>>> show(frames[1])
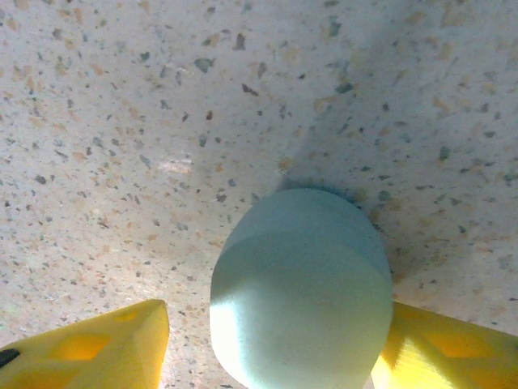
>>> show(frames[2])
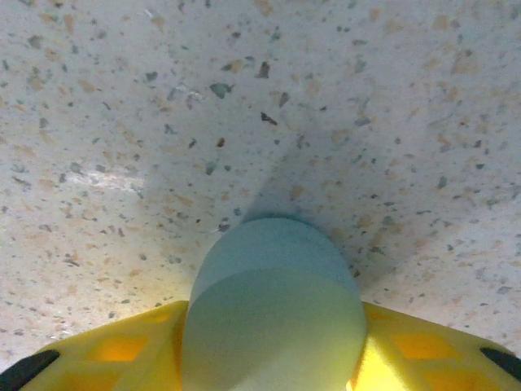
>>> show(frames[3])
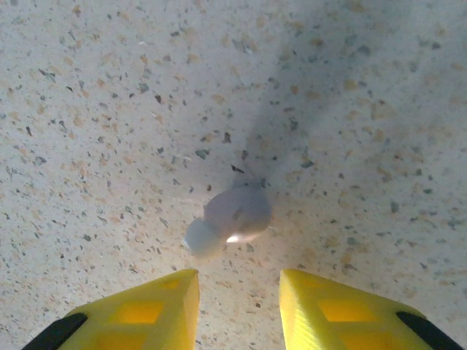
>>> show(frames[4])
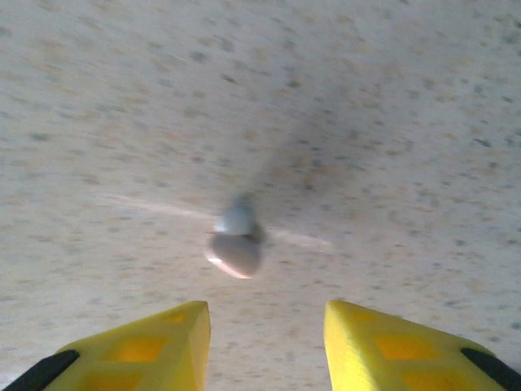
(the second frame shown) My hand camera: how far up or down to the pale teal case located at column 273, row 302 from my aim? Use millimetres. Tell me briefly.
23 mm up in the wrist view.
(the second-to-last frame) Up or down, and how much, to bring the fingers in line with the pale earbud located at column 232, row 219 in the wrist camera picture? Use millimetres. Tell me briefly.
Move 23 mm up.
